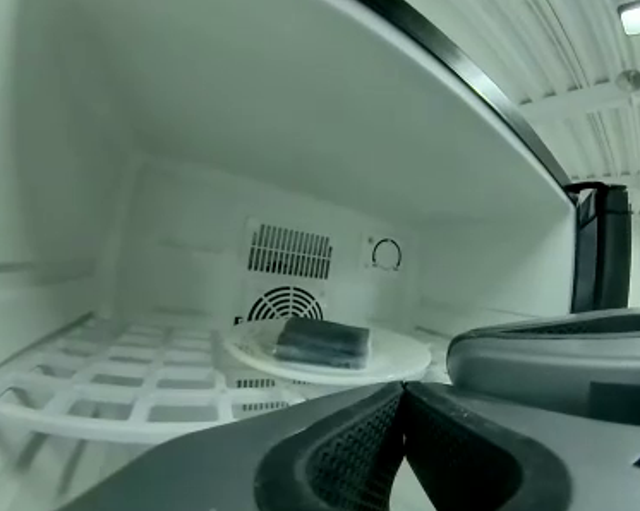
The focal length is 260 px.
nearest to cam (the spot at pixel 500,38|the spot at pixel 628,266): The spot at pixel 628,266
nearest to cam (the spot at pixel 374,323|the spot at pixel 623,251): The spot at pixel 623,251
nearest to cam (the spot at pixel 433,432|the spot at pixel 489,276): The spot at pixel 433,432
